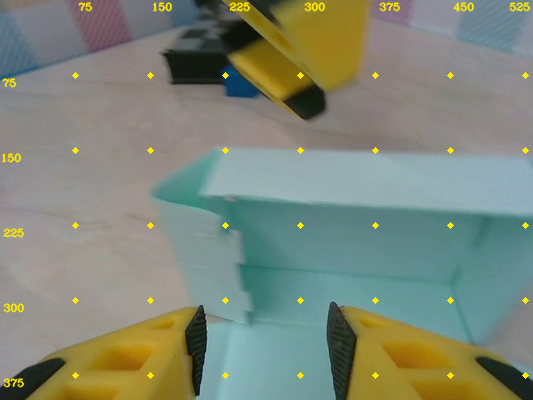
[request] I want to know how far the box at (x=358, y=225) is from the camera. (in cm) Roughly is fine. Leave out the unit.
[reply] 19
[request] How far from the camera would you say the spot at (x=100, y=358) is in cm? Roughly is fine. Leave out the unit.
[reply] 6
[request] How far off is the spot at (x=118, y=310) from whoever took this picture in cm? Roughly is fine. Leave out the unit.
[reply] 22
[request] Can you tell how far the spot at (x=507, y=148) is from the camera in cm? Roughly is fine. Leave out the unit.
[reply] 31
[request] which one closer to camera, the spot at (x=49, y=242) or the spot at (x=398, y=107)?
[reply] spot at (x=49, y=242)
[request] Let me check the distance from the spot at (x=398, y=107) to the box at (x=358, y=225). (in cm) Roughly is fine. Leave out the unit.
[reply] 24
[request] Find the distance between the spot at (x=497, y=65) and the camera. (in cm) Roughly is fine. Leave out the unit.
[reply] 43
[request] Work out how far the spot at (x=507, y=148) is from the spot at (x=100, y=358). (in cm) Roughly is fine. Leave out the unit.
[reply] 37
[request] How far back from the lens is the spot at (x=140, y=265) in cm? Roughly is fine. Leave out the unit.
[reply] 25
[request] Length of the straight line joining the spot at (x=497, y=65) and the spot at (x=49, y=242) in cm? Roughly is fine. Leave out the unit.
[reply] 56
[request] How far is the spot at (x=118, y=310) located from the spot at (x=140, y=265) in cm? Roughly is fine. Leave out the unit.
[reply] 4
